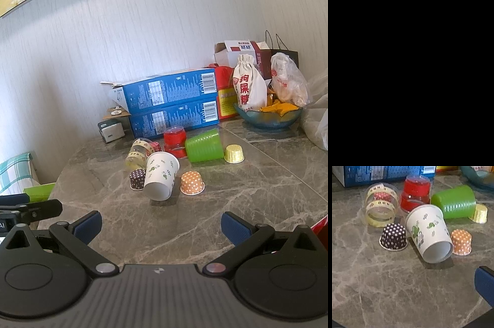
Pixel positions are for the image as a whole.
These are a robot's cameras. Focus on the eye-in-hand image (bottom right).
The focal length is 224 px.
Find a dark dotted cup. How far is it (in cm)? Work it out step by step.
Position in the image: (393, 237)
Edges: (393, 223), (393, 251)
Apparent size = 251 − 223 = 28 px
True size ≈ 4.9 cm
Depth = focal length × true size ÷ apparent size = 224 × 4.9 ÷ 28 = 39.2 cm
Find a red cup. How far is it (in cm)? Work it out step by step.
Position in the image: (416, 193)
Edges: (401, 193), (429, 195)
Apparent size = √((429 − 401)² + (195 − 193)²) = 28 px
True size ≈ 6.0 cm
Depth = focal length × true size ÷ apparent size = 224 × 6.0 ÷ 28 = 48.0 cm
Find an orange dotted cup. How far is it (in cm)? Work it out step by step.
Position in the image: (461, 242)
Edges: (461, 229), (461, 256)
Apparent size = 256 − 229 = 27 px
True size ≈ 4.8 cm
Depth = focal length × true size ÷ apparent size = 224 × 4.8 ÷ 27 = 39.8 cm
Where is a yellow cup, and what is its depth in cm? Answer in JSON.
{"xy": [480, 213], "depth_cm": 48.5}
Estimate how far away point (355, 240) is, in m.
0.389
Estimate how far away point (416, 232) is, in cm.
36.0
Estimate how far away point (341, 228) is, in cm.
41.3
